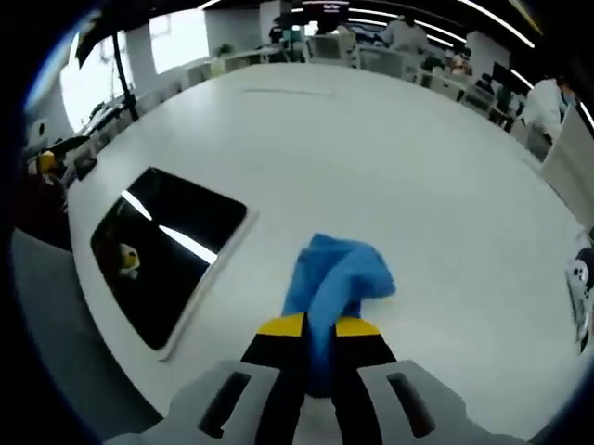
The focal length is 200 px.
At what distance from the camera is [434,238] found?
163mm

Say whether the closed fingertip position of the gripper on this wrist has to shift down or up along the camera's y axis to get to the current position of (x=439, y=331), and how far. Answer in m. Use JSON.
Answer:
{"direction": "down", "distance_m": 0.028}

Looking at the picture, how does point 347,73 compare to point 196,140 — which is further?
point 347,73

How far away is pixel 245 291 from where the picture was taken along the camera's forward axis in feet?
0.443

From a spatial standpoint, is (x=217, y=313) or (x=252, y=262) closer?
(x=217, y=313)

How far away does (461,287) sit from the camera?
0.434 ft

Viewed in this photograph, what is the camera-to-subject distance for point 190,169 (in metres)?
0.221

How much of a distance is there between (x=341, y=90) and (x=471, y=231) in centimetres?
46.0

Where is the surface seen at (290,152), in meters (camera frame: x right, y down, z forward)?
(-0.021, -0.093, 0.234)

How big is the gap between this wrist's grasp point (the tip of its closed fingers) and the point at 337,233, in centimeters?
6.4

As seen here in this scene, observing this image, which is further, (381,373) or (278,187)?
(278,187)

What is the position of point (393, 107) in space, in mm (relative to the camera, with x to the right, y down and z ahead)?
(205, -285, 371)

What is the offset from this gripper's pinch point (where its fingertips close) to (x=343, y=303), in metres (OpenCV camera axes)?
(0.007, -0.015, -0.033)

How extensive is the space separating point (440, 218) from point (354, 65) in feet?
7.511

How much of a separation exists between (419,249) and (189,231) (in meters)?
0.212

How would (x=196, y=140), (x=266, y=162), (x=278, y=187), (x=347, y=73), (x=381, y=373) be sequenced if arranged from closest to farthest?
(x=381, y=373)
(x=278, y=187)
(x=266, y=162)
(x=196, y=140)
(x=347, y=73)

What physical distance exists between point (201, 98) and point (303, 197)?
1.832ft

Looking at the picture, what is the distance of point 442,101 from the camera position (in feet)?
1.690

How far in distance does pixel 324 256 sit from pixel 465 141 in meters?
0.456

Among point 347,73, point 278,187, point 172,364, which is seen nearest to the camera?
point 172,364

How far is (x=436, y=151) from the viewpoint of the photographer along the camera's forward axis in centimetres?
26.0

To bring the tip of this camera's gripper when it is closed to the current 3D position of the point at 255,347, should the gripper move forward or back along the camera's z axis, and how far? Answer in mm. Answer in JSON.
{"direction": "back", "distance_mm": 60}

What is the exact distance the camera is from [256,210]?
7.03 inches

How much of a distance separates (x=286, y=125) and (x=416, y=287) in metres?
0.284

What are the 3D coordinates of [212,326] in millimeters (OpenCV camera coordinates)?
(-70, 73, 117)

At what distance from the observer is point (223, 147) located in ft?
0.810

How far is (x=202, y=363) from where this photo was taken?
10.0cm
